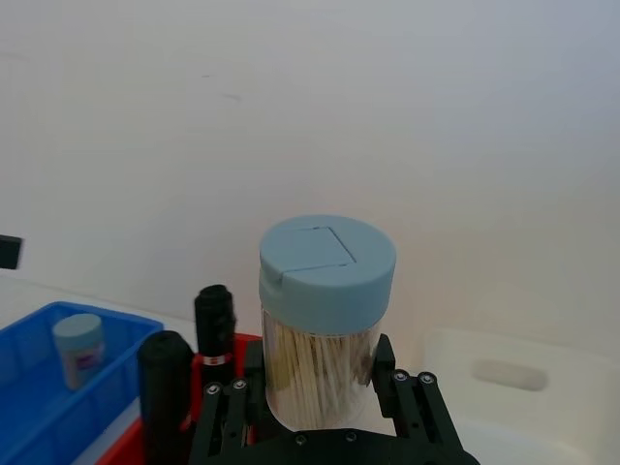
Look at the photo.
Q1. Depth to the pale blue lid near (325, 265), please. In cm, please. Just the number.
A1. 11.7

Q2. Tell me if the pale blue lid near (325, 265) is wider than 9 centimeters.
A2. No

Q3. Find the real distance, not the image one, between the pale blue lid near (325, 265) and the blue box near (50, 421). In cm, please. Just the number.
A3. 36.1

